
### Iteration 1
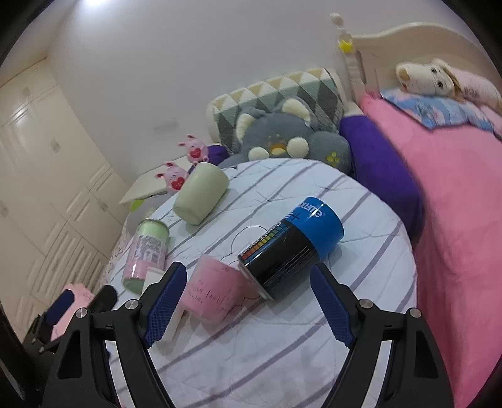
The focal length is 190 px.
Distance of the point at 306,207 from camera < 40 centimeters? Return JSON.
{"estimate": true}
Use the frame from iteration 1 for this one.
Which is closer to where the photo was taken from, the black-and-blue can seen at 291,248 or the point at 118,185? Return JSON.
{"estimate": "black-and-blue can seen at 291,248"}

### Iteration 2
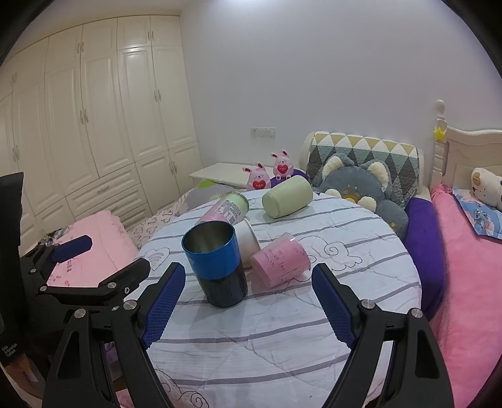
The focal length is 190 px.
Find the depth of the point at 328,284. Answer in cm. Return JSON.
{"estimate_cm": 8.9}
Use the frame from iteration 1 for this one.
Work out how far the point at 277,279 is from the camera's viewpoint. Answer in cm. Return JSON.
{"estimate_cm": 17.4}
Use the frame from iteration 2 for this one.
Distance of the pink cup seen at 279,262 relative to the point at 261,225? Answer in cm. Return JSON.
{"estimate_cm": 17.0}
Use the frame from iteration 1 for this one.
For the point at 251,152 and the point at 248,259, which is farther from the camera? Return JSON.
{"estimate": "point at 251,152"}
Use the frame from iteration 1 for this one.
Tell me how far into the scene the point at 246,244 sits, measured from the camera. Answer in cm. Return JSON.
{"estimate_cm": 27.5}
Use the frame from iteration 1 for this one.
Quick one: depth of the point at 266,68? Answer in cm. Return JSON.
{"estimate_cm": 82.8}
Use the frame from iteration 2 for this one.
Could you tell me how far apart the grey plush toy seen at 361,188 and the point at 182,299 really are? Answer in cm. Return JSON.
{"estimate_cm": 84.7}
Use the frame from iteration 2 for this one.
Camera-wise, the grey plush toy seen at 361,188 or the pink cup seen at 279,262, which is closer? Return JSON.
{"estimate": "pink cup"}
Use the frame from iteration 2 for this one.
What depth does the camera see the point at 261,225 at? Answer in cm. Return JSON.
{"estimate_cm": 41.5}
